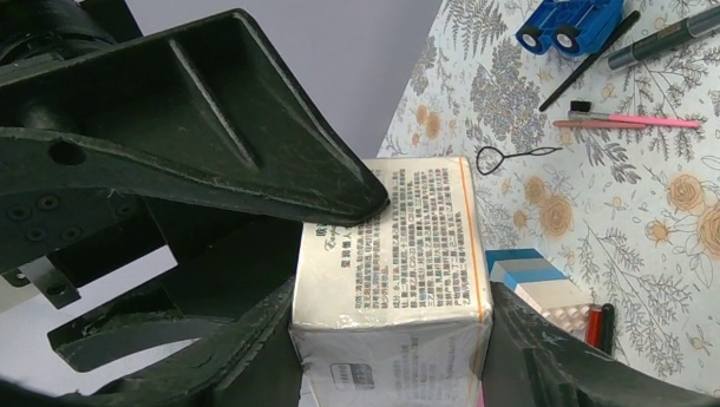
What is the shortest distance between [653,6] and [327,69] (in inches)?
21.20

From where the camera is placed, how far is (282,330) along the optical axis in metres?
0.102

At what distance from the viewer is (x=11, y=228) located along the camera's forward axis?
0.536ft

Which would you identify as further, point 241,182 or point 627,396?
point 241,182

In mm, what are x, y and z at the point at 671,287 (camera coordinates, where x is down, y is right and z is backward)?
(66, 245, -374)

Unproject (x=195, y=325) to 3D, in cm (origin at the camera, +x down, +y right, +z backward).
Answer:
(4.5, -6.0, -19.0)

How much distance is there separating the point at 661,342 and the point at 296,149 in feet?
1.225

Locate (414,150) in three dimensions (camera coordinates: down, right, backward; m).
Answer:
(-0.081, 0.086, -0.782)

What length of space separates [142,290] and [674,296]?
37.3 cm

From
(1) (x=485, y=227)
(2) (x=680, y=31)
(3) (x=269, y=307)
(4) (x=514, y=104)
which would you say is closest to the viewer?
(3) (x=269, y=307)

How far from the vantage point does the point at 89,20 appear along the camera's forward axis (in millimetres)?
231

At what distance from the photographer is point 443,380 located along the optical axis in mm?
132

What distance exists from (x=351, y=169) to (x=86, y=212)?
9.6cm

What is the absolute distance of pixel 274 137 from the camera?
0.146 meters

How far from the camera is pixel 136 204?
0.191 meters

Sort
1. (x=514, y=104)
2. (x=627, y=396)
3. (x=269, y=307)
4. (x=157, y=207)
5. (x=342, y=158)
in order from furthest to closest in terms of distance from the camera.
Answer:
(x=514, y=104), (x=157, y=207), (x=342, y=158), (x=269, y=307), (x=627, y=396)

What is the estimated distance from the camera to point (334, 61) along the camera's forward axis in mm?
840

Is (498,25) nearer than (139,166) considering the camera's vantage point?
No

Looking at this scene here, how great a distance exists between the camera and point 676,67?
375 mm

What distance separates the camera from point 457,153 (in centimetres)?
67.0

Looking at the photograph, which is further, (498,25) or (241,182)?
(498,25)

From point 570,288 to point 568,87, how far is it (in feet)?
0.638

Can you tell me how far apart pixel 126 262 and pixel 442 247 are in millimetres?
144
